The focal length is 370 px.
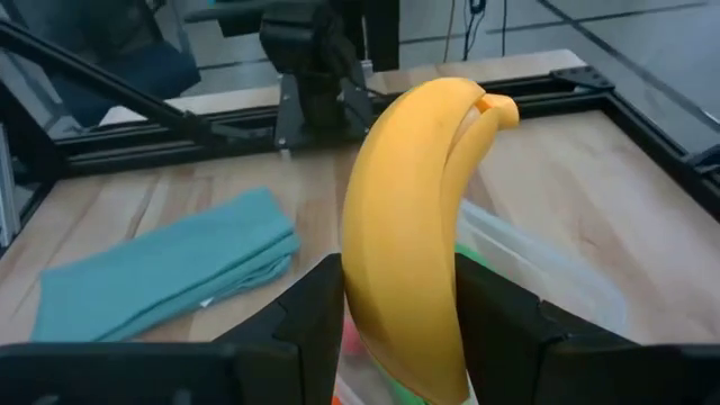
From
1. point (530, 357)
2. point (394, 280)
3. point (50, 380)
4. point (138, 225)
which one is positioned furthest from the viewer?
point (138, 225)

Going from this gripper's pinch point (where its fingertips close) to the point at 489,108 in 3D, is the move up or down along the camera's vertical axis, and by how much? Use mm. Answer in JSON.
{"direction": "up", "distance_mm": 48}

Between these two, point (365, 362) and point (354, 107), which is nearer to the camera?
point (365, 362)

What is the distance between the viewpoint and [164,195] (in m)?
0.437

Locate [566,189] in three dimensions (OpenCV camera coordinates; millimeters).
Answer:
(218, -16, 388)

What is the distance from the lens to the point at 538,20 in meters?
2.757

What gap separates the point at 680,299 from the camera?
293mm

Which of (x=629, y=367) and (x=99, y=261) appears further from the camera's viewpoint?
(x=99, y=261)

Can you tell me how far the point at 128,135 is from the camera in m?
0.497

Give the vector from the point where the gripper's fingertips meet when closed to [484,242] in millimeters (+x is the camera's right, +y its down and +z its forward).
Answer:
(87, 12, 183)

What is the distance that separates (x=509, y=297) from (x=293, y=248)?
0.935ft

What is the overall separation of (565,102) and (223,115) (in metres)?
0.470

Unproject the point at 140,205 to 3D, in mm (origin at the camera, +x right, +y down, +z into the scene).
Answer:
(-261, 1, 428)

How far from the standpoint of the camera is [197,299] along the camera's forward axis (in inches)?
12.49

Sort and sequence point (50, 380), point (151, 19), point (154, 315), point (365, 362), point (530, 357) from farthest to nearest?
1. point (151, 19)
2. point (154, 315)
3. point (365, 362)
4. point (530, 357)
5. point (50, 380)

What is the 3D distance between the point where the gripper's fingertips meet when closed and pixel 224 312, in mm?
261

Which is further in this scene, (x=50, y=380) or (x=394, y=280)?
(x=394, y=280)

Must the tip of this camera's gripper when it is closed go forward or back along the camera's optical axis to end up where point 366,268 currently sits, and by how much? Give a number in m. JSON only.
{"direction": "back", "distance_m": 0.021}

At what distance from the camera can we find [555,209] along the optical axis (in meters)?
0.369

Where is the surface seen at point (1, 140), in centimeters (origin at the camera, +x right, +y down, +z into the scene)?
(-40.7, -7.3, 41.0)

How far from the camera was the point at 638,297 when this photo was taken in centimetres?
29.7

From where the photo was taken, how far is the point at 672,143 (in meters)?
0.392

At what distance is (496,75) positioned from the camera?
21.96 inches

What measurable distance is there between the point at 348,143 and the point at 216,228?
195mm

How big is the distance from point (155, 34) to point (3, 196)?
1563 millimetres

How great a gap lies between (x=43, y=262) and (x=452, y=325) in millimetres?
459

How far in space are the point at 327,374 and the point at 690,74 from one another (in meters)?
2.798
